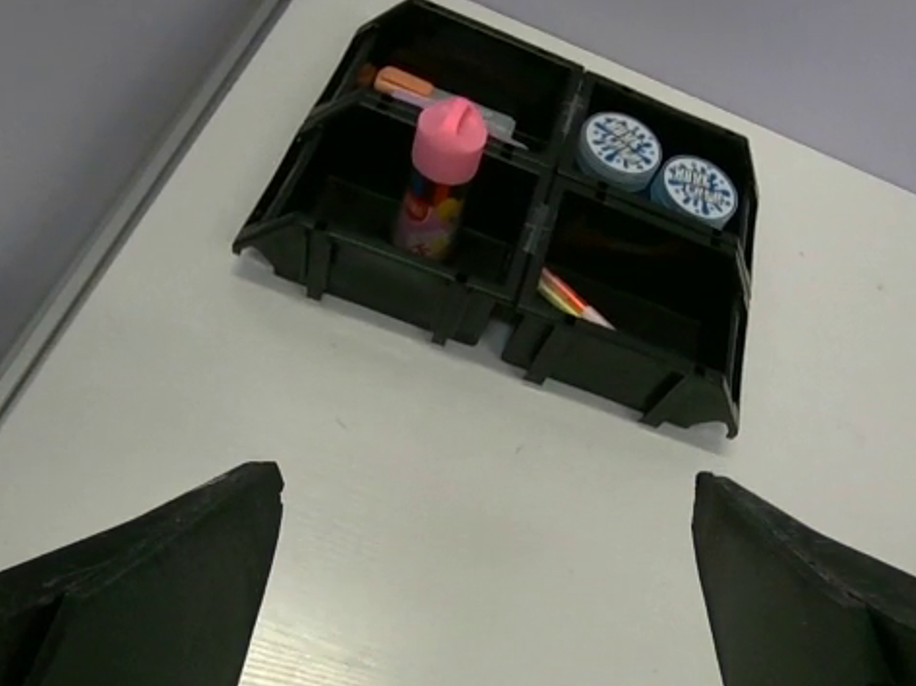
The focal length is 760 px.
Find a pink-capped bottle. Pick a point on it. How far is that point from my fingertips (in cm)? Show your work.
Where the fingertips would meet: pixel (482, 483), depth ≈ 14.9 cm
Pink-capped bottle: pixel (450, 138), depth ≈ 44.6 cm
Forward = object depth − fingertip depth = 44.6 − 14.9 = 29.7 cm
Right of the fingertips ≈ -3.1 cm
Down from the fingertips ≈ -16.9 cm
Distance = √(forward² + right² + down²) = √(29.7² + (-3.1)² + (-16.9)²) = 34.3 cm
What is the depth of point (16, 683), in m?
0.072
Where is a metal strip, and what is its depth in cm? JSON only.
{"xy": [33, 343], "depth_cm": 45.7}
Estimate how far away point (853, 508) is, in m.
0.563
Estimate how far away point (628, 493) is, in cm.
51.7
